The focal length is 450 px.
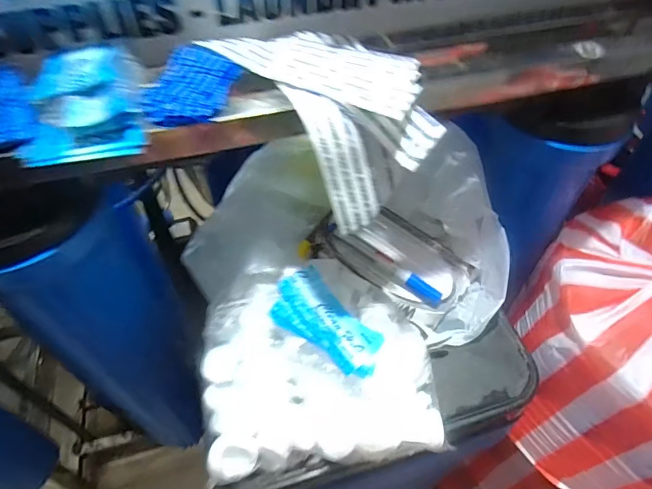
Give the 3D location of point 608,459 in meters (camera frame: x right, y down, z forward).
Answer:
(0.290, 0.221, 0.461)

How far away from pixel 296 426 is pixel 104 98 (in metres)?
0.293

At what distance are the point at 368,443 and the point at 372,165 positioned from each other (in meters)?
0.229

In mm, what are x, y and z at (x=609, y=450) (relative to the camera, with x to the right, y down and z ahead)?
(286, 208, 453)

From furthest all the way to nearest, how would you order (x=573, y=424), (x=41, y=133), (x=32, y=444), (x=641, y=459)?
(x=32, y=444) → (x=573, y=424) → (x=641, y=459) → (x=41, y=133)

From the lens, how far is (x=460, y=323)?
469 millimetres

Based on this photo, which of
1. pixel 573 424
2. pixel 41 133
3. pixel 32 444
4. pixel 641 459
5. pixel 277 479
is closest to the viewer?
pixel 41 133

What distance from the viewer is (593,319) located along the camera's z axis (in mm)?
429

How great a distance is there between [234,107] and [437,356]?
0.305m

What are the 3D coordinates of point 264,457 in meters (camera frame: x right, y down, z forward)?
(-0.052, 0.179, 0.379)

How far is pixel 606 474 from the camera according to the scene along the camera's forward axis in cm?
47.8

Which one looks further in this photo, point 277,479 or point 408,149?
point 277,479

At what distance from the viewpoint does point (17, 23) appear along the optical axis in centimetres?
33.5

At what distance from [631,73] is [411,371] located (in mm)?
320

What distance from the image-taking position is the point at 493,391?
17.07 inches

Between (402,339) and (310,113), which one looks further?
(402,339)

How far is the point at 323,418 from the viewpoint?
392mm

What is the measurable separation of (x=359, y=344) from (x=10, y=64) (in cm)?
35.0

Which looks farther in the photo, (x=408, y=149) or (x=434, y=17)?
(x=434, y=17)

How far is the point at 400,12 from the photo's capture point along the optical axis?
40.6cm

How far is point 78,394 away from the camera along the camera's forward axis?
3.983 ft

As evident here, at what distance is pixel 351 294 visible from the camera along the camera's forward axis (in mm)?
444

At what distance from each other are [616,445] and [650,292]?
0.155 m
